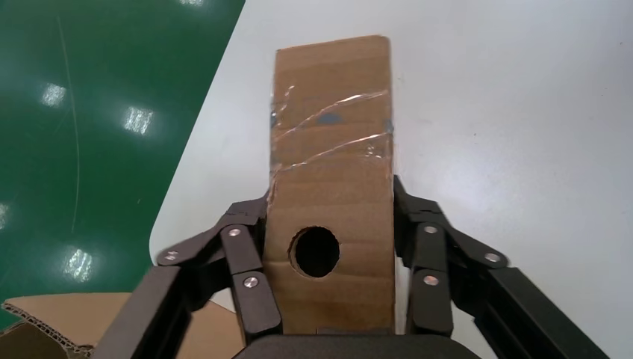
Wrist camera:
**Question:** What distance separates point (117, 66) from the camera?
**Answer:** approximately 448 mm

**Question:** Depth estimate for point (437, 109), please.
**Answer:** approximately 361 mm

**Question:** Estimate the distance between the camera and point (159, 110).
**Answer:** approximately 432 mm

**Question:** What's the length of the vector from point (117, 66) to point (486, 19)?
**Answer:** approximately 475 mm

**Question:** farther from camera: point (557, 39) than point (16, 104)?
**Answer:** no

**Question:** depth of point (432, 43)
**Answer:** approximately 369 mm

**Question:** Along the viewing direction, how far away is point (486, 19)?
**Answer:** approximately 360 mm

**Question:** How far does point (432, 43) sit from point (16, 104)?
**Answer:** approximately 584 mm

